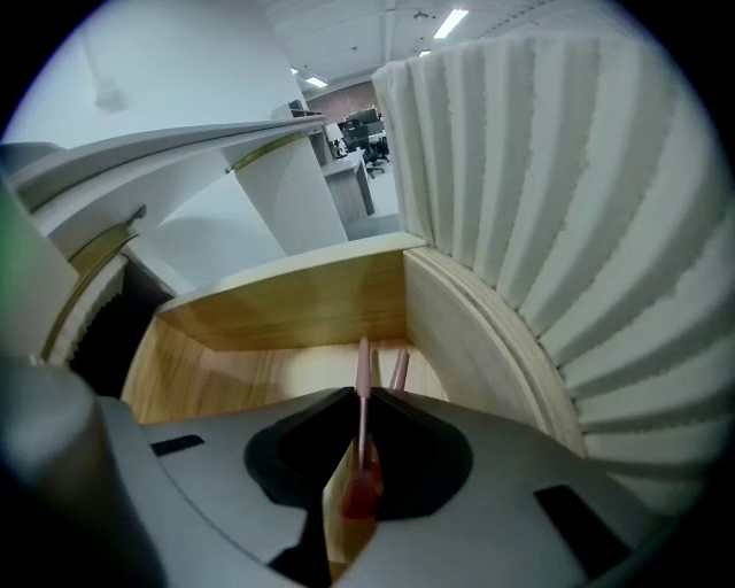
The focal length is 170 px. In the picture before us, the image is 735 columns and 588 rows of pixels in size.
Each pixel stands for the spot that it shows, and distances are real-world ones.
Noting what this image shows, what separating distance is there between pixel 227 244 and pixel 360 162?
131.0cm

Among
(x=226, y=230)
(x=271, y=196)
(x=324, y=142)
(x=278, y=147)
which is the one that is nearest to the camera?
(x=278, y=147)

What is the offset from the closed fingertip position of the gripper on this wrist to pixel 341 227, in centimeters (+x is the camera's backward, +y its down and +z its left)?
(-61.3, -37.6, 8.9)

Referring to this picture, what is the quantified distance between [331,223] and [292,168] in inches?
9.99

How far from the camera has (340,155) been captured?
1552 mm

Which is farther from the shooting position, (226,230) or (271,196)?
(226,230)

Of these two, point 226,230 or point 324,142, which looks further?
point 324,142

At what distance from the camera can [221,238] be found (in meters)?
0.574

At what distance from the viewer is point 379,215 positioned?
1.846m

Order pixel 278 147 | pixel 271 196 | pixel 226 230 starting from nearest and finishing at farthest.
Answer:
pixel 278 147 → pixel 271 196 → pixel 226 230

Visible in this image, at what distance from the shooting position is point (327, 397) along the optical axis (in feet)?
0.282

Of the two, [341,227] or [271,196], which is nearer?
[271,196]

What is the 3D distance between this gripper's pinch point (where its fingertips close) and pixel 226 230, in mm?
835

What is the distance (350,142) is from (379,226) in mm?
2443

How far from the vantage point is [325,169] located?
1255 millimetres

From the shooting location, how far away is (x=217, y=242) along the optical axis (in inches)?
21.99

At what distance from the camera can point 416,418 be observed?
6.3 cm

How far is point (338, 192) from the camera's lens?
122.2cm

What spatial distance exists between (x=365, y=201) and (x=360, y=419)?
209.0 centimetres

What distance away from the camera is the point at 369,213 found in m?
1.902

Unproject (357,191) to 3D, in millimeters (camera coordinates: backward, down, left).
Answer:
(-1230, -871, 47)

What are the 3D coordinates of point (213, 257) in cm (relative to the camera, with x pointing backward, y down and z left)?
(-54.1, -17.3, 58.3)

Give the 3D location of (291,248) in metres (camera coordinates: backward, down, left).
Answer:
(-0.654, -0.216, 0.291)

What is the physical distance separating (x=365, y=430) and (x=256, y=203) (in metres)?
0.682

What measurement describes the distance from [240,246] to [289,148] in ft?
1.674
